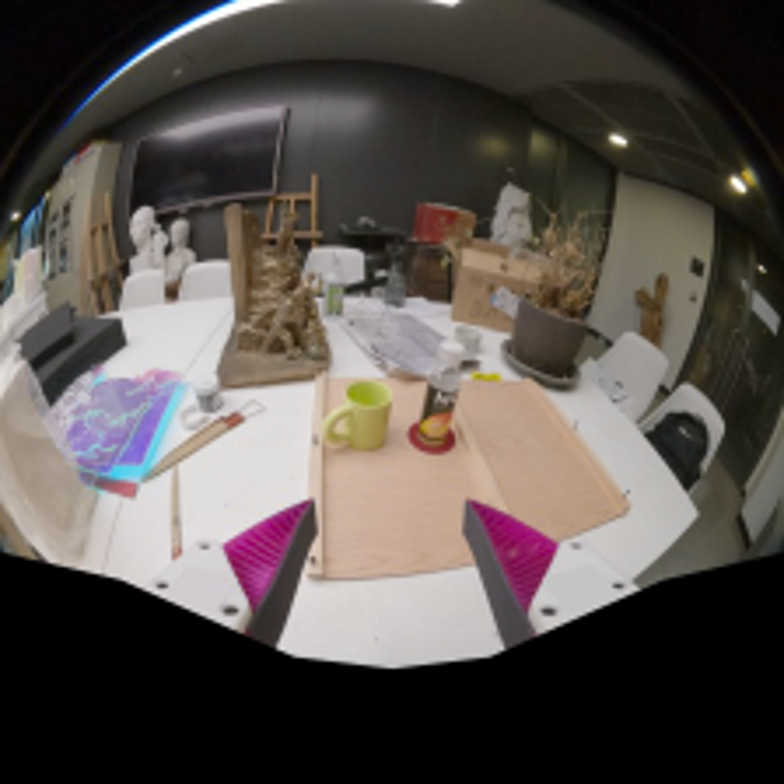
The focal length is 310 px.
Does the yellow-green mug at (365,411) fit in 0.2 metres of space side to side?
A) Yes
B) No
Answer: A
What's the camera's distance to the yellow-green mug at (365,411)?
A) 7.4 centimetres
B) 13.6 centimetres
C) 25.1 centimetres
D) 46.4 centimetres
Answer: D
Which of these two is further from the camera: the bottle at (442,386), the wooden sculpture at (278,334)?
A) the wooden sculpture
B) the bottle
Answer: A
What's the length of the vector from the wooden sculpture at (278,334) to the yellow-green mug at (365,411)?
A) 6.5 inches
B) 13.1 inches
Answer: B
